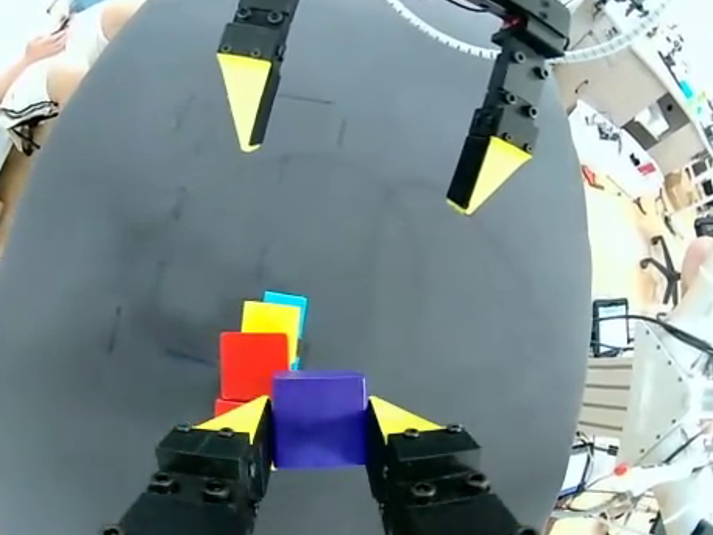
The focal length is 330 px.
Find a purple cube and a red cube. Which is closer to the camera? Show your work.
Purple cube: at (319, 406), depth: about 9.9 cm
Red cube: at (251, 356), depth: about 14.3 cm
Depths: 9.9 < 14.3
Closer to the camera: purple cube
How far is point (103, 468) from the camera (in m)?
0.214
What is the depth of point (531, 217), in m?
0.309
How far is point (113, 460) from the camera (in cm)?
21.8
